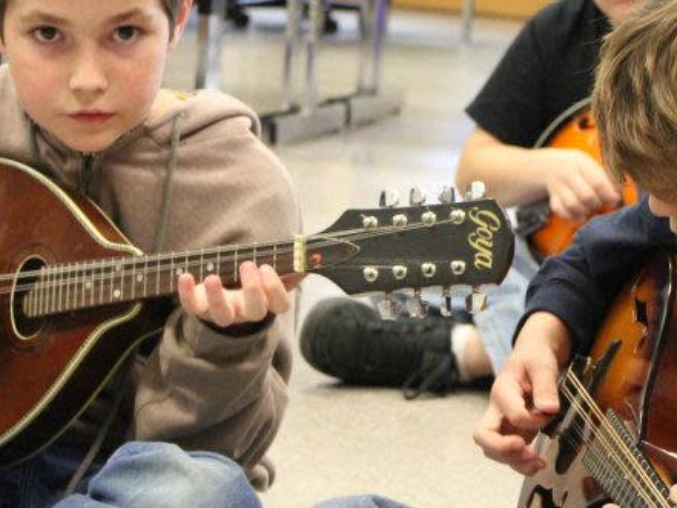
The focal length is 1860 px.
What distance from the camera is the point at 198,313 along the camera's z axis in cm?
172

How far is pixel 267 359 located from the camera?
6.04 ft

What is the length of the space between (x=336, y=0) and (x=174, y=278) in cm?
678

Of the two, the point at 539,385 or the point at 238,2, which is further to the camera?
the point at 238,2

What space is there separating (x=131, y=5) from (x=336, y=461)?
0.92m

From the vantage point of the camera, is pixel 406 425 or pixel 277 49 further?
pixel 277 49

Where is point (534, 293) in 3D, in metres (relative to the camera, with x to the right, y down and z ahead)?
(0.20, 0.04, 1.84)

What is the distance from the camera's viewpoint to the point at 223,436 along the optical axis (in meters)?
1.93

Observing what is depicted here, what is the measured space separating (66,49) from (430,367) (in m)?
1.23

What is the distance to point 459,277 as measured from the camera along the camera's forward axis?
5.34 ft

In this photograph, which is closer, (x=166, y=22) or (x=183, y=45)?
(x=166, y=22)

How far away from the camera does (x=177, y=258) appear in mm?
1767

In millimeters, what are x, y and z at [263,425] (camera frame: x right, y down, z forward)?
(-79, 180, 1959)

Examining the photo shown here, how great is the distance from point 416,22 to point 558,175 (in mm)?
6392

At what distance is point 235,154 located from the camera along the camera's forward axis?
1.96 metres

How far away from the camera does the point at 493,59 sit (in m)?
7.67

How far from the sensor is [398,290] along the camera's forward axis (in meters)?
1.66

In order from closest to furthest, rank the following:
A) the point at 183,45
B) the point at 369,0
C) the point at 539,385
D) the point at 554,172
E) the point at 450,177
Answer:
the point at 539,385 → the point at 554,172 → the point at 450,177 → the point at 369,0 → the point at 183,45

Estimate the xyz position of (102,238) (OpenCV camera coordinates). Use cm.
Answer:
(-23, -2, 186)

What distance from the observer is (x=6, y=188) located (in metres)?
1.94

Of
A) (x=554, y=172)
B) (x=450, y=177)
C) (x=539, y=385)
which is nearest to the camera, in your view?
(x=539, y=385)

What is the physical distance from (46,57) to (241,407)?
0.40m

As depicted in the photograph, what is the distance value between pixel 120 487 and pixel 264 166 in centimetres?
37
